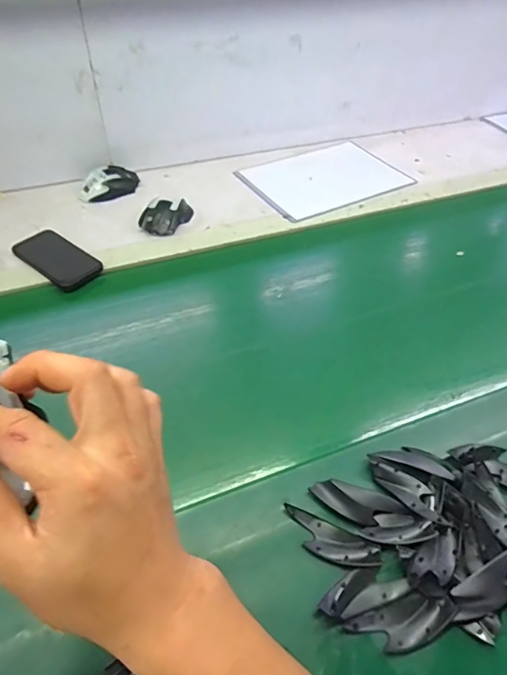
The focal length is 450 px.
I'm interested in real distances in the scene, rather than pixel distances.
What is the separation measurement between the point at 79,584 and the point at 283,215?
0.690 meters

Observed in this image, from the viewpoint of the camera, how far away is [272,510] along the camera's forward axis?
0.462 m

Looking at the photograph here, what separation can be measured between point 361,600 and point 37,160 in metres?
1.158

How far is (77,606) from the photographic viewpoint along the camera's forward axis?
0.697 ft

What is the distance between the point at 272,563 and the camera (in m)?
0.435

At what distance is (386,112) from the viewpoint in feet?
3.280

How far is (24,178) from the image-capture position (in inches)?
43.92

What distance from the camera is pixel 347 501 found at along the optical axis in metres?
0.467

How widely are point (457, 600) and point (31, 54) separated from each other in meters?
1.160

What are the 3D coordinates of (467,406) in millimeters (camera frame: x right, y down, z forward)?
(266, 86, 559)

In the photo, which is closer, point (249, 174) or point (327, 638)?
point (327, 638)

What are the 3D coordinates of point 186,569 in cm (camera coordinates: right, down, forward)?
(-3.7, 13.0, 25.1)

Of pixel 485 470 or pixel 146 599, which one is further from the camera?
pixel 485 470

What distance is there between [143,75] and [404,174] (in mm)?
520

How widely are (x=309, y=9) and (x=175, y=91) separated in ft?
0.893

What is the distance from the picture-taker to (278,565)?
43.5 cm

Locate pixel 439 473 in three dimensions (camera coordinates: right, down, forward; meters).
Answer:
(0.200, 0.147, 0.482)

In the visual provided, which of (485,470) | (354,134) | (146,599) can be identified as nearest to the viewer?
(146,599)

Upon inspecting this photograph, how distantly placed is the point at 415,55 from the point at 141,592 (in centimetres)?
108.9

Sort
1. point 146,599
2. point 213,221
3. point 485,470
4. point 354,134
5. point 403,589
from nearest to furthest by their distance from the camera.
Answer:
1. point 146,599
2. point 403,589
3. point 485,470
4. point 213,221
5. point 354,134

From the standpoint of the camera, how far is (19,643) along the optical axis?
382mm

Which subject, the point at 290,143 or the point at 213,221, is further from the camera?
the point at 290,143

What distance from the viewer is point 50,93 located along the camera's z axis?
103.5cm
